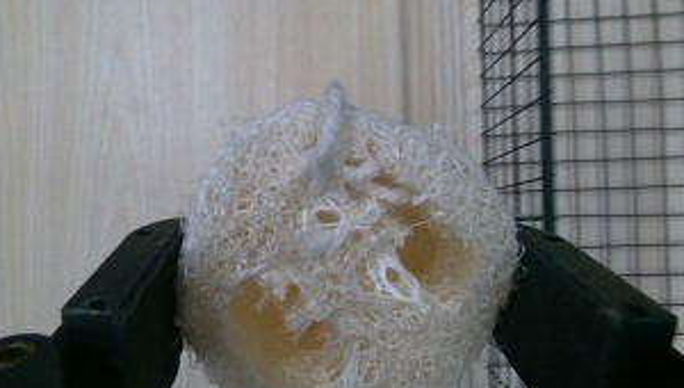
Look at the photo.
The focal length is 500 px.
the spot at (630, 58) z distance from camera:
24.4 centimeters
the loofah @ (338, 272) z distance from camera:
7.2 centimeters
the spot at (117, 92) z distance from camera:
23.9 centimeters
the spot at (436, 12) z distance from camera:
24.5 centimeters
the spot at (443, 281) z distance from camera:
7.6 centimeters
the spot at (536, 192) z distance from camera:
23.9 centimeters
